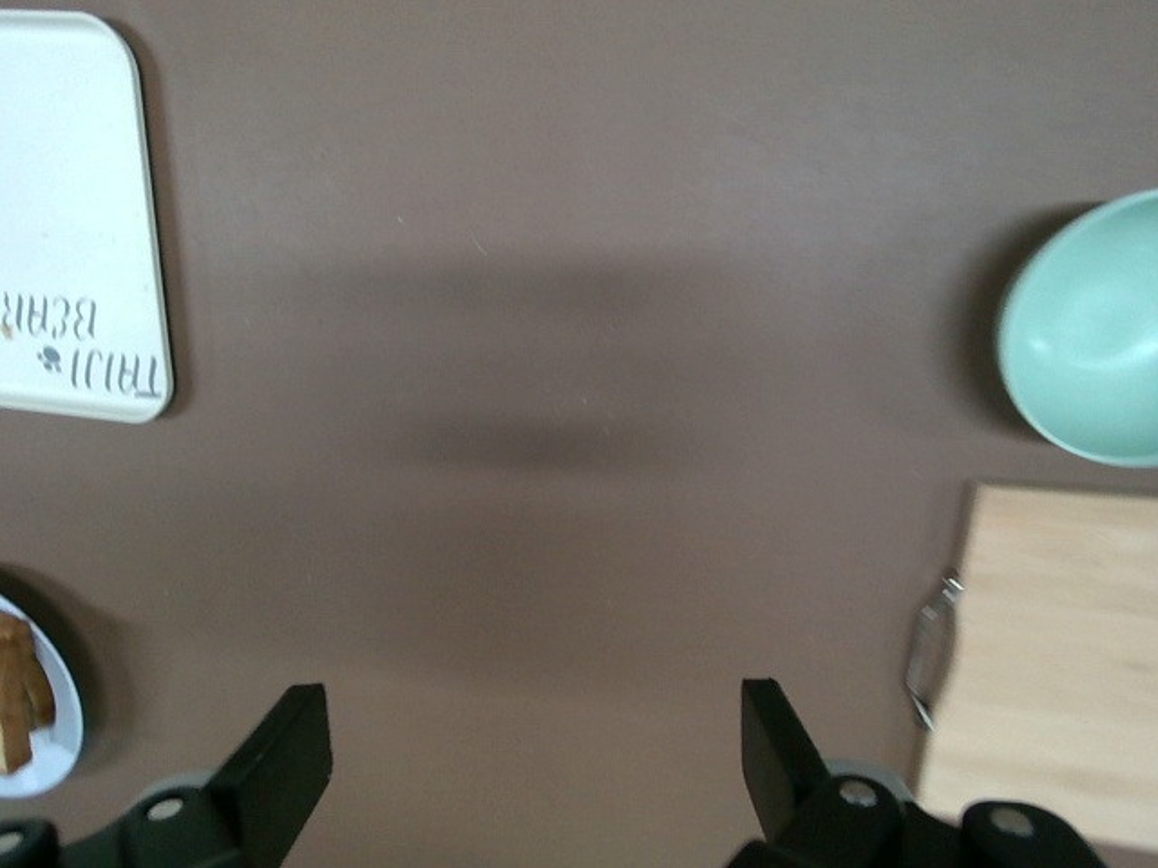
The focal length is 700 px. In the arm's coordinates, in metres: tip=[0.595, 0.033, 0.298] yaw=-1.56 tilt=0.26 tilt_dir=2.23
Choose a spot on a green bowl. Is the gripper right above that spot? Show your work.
Green bowl: at (1079, 315)
Spot straight below the gripper: (659, 406)
Offset right in the picture ≈ 0.227 m
Offset up in the picture ≈ 0.063 m
Picture right, in the arm's axes = (cos(yaw), sin(yaw)) = (cos(-1.56), sin(-1.56)) = (0.011, -1.000)
Picture up, in the arm's axes = (-sin(yaw), cos(yaw)) = (1.000, 0.011)
Move = offset right × picture right + offset up × picture up = 0.227 × (0.011, -1.000) + 0.063 × (1.000, 0.011) = (0.065, -0.226) m
Target = tip + move = (0.595, 0.033) + (0.065, -0.226) = (0.660, -0.193) m
Distance to move = √(0.065² + (-0.226)²) = 0.235 m
Lined up (within 0.02 m)? 0.235 ≥ 0.02, so no
